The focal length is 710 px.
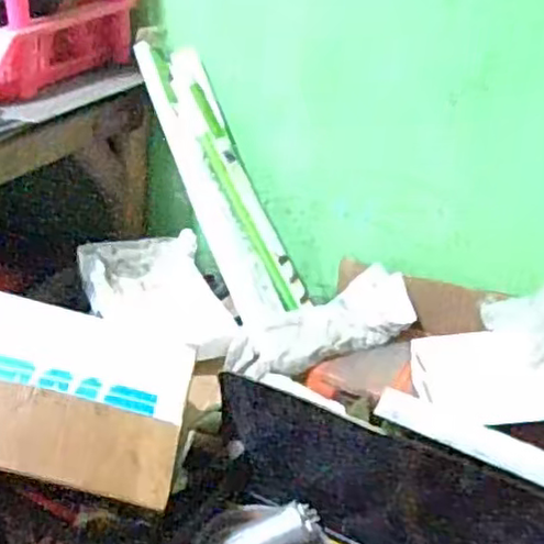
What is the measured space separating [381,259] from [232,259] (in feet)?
0.731

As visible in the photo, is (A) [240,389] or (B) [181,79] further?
(B) [181,79]

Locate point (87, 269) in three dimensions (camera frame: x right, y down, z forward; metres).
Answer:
(-0.290, -0.003, 1.077)

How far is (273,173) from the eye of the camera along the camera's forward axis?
1.144 meters

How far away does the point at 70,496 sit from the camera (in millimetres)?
811

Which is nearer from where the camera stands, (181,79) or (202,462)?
(202,462)

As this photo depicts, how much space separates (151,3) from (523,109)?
542 mm

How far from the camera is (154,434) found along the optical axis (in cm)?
74.0

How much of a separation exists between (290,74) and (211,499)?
24.28 inches

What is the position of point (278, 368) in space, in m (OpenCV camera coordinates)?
(0.005, 0.135, 0.981)

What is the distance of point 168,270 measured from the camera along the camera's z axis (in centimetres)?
111.4

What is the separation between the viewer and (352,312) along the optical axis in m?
1.082

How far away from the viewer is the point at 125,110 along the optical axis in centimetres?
108.4

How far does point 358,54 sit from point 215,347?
448 mm

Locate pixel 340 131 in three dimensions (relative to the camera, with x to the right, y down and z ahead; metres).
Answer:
(0.090, -0.200, 1.087)

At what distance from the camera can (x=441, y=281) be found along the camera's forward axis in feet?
3.505

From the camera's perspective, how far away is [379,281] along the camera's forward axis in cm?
109.3

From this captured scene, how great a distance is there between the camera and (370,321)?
1058 millimetres

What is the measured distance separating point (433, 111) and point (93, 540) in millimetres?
714

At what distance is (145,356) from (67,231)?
383 millimetres

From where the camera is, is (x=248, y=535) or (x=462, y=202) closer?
(x=248, y=535)
